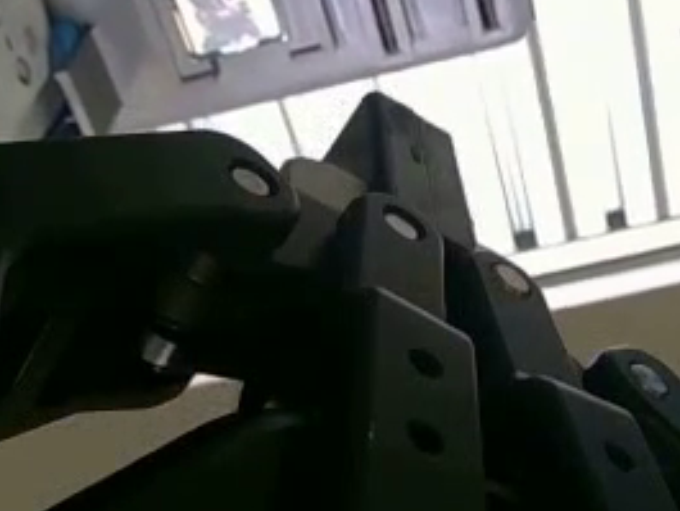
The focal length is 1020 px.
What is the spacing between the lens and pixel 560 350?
0.379 ft

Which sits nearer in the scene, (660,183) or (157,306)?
(157,306)

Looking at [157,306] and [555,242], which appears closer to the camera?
[157,306]

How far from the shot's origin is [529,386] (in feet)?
0.33

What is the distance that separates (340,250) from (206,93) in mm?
286

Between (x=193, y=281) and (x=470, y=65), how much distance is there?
302mm

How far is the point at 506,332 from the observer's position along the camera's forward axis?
11.1 cm

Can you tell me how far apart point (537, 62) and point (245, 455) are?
1.083 ft

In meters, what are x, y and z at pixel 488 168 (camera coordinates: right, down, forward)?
(0.061, -0.036, 0.417)

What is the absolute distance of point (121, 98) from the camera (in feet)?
1.28

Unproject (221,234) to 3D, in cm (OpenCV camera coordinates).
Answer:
(-1.2, -0.2, 10.5)

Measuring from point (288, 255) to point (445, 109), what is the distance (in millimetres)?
299

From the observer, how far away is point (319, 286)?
110mm

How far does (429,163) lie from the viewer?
0.14 metres

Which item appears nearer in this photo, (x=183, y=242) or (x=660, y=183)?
(x=183, y=242)

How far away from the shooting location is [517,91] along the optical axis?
396 mm

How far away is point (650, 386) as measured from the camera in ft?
0.38

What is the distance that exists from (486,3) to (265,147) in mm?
115

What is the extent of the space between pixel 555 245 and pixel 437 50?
11.2 centimetres

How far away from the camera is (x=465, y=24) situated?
367 millimetres

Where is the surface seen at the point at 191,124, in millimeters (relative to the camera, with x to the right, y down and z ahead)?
(-59, -53, 406)
